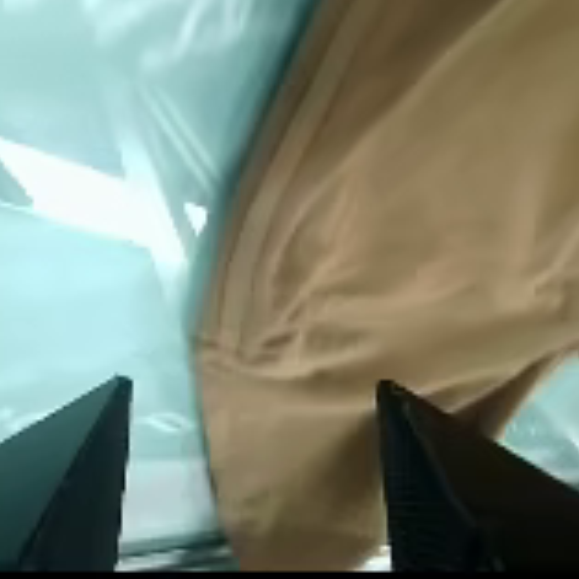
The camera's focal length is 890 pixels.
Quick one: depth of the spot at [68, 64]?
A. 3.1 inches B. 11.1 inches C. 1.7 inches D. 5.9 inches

D. 5.9 inches

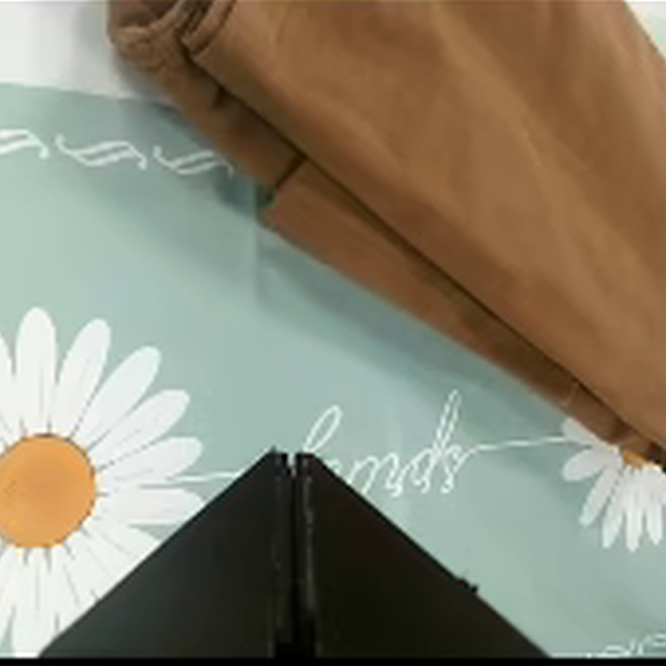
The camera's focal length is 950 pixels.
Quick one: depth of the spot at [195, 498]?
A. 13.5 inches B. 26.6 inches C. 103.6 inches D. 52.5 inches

A. 13.5 inches

